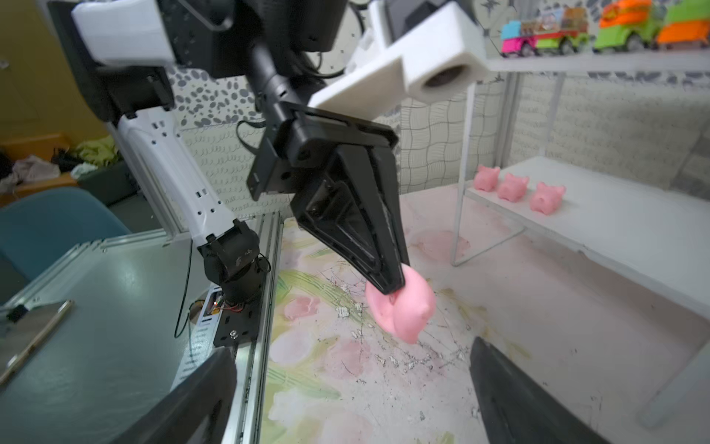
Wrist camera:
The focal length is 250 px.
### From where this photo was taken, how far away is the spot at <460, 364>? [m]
0.349

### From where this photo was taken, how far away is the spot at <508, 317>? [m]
0.399

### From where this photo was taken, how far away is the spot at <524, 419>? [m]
0.068

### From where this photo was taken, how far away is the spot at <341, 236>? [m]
0.157

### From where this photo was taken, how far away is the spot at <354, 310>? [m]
0.441

